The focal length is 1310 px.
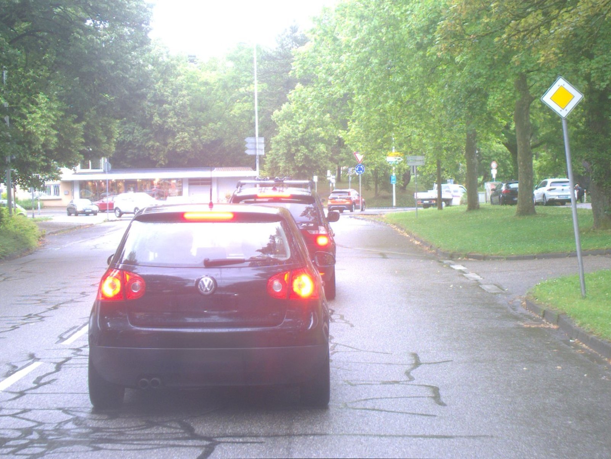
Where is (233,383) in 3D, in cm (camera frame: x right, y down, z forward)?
(-48, 102, 874)

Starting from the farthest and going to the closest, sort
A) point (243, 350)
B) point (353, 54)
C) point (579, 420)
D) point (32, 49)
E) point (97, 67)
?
point (353, 54)
point (32, 49)
point (97, 67)
point (579, 420)
point (243, 350)

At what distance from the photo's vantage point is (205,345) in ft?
28.6

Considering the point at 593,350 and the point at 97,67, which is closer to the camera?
the point at 593,350

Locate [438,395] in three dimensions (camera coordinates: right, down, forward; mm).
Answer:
(1055, 1307, 10398)

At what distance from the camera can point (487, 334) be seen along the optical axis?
48.6ft

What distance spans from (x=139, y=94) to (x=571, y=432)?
94.8 feet

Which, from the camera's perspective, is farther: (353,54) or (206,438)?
(353,54)

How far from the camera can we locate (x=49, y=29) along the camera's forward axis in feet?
129

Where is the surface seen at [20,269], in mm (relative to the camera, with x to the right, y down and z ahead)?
(-6212, 875, 28649)

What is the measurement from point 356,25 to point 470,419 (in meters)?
39.4

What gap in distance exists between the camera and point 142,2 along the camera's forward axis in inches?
1486

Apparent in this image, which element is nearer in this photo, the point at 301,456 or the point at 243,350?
the point at 301,456

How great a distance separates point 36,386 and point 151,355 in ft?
7.79

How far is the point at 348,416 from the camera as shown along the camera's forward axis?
932cm

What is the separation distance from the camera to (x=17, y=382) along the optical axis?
1093cm

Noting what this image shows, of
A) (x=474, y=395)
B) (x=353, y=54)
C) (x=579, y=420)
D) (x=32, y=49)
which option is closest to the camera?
(x=579, y=420)

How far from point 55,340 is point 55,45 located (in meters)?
27.6

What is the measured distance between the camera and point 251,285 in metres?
8.88

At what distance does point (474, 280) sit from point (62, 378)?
519 inches

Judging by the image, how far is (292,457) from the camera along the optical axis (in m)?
7.96

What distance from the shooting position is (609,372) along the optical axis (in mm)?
11946

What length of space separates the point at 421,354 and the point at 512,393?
244cm
